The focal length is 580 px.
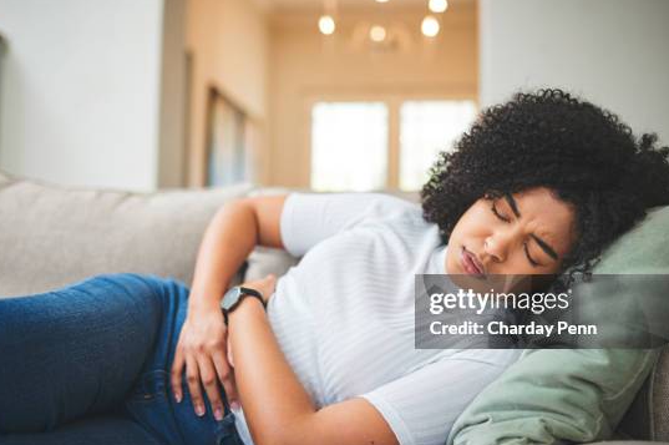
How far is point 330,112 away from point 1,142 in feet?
15.3

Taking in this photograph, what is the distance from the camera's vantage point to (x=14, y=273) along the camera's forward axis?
1433 mm

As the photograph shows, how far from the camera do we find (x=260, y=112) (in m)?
7.40

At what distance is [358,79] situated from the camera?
7.57m

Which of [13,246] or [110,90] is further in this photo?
[110,90]

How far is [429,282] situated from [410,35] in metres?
6.66

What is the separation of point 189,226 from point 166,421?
580 mm

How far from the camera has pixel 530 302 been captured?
3.34 ft

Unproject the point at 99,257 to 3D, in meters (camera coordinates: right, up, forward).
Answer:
(-0.58, -0.09, 1.43)

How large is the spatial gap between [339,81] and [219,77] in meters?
2.32

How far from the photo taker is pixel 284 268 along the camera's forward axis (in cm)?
140

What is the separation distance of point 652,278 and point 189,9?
462 centimetres

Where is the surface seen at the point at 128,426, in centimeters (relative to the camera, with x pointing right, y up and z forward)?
(-33, -33, 94)

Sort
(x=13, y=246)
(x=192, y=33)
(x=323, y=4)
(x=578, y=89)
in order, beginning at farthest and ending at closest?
1. (x=323, y=4)
2. (x=192, y=33)
3. (x=578, y=89)
4. (x=13, y=246)

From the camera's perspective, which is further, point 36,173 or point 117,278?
point 36,173

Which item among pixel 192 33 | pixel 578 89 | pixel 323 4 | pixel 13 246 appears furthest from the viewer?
pixel 323 4

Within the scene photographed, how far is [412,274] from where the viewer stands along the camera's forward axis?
3.55 feet

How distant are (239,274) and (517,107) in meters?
0.75

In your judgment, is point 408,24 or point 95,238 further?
point 408,24

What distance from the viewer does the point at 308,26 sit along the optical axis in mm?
7574

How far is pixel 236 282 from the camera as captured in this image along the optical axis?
1419 mm

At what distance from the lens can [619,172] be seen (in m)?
1.03

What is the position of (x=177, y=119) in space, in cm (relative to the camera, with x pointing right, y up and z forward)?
(-105, 69, 389)
